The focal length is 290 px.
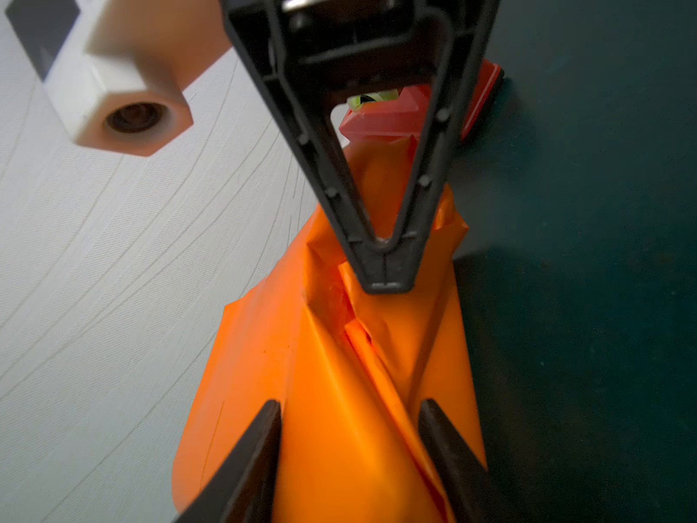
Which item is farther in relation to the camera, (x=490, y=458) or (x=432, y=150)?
(x=490, y=458)

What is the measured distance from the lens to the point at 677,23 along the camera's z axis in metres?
0.122

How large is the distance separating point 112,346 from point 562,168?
54.1 cm

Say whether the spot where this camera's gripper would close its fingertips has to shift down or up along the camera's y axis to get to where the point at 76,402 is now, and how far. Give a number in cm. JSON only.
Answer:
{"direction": "down", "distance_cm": 12.7}

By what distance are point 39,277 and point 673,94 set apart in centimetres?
61.7

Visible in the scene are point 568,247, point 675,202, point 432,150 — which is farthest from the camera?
point 568,247

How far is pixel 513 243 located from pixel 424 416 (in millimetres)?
96

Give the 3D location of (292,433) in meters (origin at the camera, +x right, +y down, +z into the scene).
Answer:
(-0.014, 0.040, 0.074)

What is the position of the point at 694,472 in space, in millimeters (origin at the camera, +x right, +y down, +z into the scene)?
(84, 48, 71)

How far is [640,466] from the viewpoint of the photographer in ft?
0.259

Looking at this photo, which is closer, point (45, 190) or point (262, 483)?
point (262, 483)

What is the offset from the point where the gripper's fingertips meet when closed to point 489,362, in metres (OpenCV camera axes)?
(0.061, -0.007, 0.031)

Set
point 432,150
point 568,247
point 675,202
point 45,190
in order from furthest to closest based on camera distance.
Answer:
point 45,190 > point 568,247 > point 675,202 > point 432,150

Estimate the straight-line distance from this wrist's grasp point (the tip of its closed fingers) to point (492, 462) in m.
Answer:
0.058

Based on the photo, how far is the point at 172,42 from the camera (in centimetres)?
8.9

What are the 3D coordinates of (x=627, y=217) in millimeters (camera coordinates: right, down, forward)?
(103, -15, 106)

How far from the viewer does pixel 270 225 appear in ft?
1.720

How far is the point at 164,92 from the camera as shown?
9.0 centimetres

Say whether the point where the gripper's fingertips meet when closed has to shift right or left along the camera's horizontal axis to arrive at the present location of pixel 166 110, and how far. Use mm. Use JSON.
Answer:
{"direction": "left", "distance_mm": 62}

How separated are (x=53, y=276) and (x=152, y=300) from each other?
0.120 metres

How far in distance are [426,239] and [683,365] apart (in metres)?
0.078

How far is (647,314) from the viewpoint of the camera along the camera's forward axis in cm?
9.1

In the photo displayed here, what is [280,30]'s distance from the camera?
2.42 inches

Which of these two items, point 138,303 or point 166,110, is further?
point 138,303

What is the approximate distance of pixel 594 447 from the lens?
3.47 inches

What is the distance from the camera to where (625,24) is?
143mm
